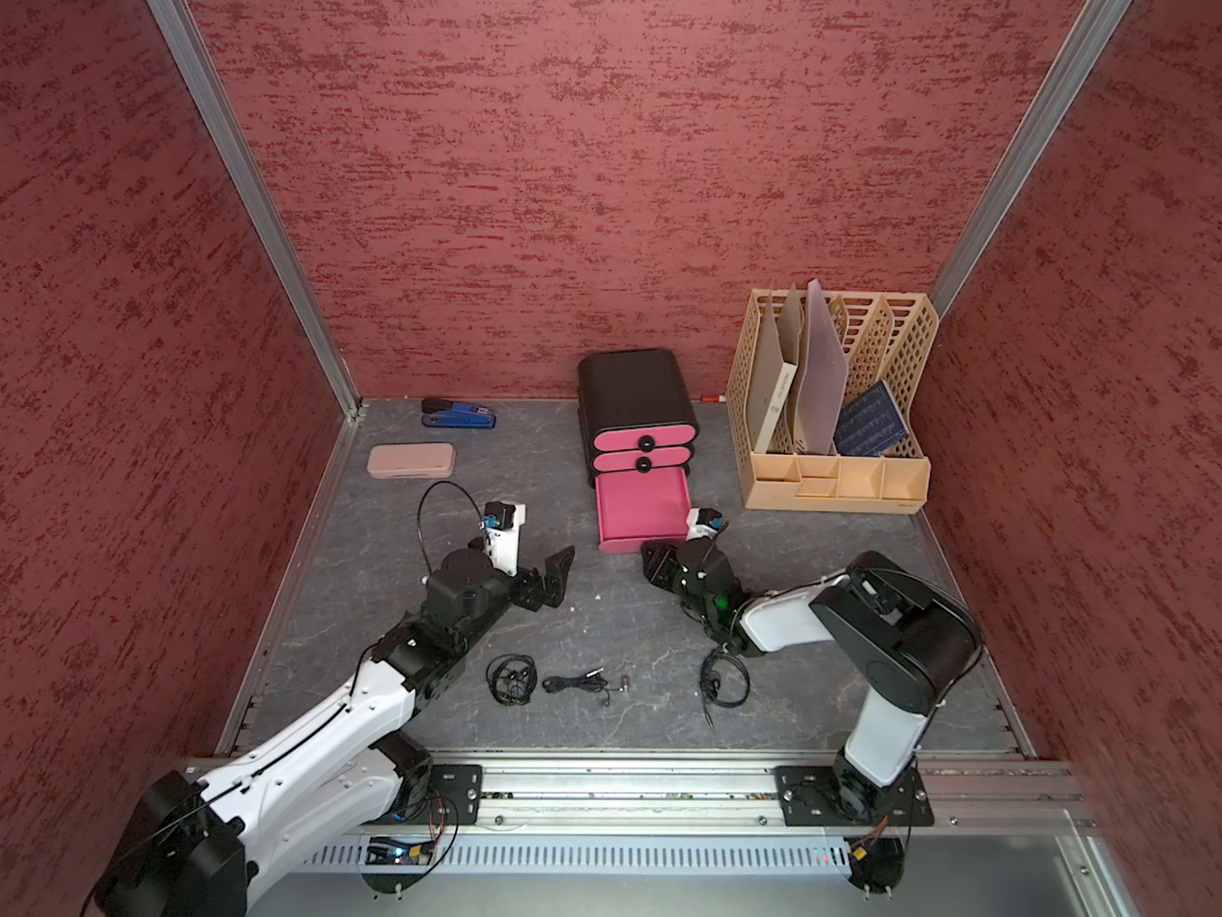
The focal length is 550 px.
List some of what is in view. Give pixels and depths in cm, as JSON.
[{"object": "black drawer cabinet shell", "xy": [638, 387], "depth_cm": 104.8}, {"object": "dark blue notebook", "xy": [876, 424], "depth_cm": 103.1}, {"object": "translucent plastic folder", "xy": [821, 382], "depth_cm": 104.9}, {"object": "white booklet", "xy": [787, 374], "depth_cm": 88.0}, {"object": "blue stapler", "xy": [444, 413], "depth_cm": 119.5}, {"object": "beige file organizer", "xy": [820, 386], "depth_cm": 104.0}]
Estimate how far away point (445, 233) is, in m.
0.957
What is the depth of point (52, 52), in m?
0.574
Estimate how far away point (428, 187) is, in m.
0.896
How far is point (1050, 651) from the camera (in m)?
0.813
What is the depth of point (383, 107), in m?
0.811
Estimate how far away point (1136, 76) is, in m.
0.694
